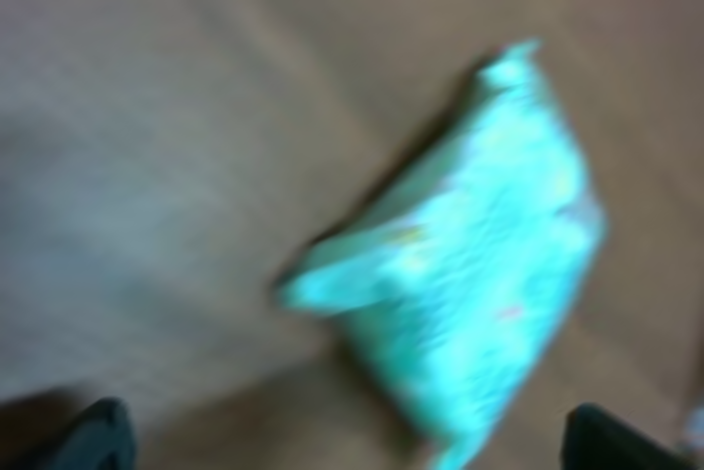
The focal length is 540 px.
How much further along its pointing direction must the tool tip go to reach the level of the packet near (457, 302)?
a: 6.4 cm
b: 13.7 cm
a

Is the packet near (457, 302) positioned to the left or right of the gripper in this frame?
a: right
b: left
a

